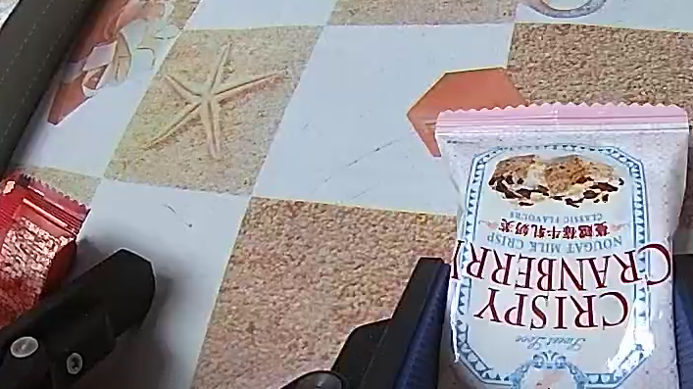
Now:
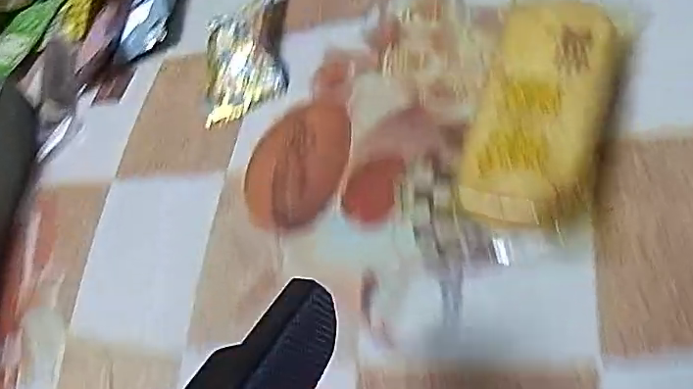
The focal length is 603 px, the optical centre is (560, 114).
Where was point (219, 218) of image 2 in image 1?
out of view
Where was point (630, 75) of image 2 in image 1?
out of view
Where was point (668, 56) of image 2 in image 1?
out of view
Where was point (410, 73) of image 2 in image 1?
out of view
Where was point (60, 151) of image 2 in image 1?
out of view
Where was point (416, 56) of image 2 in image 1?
out of view
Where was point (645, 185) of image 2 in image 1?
out of view
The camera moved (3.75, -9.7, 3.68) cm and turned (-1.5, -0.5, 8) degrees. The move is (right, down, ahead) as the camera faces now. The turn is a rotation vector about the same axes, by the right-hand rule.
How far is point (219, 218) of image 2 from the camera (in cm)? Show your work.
Same point in image 1: out of view, so can't triangulate
Estimated depth ≈ 18.0 cm
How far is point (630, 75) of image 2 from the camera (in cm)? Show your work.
Same point in image 1: out of view, so can't triangulate
Estimated depth ≈ 19.0 cm
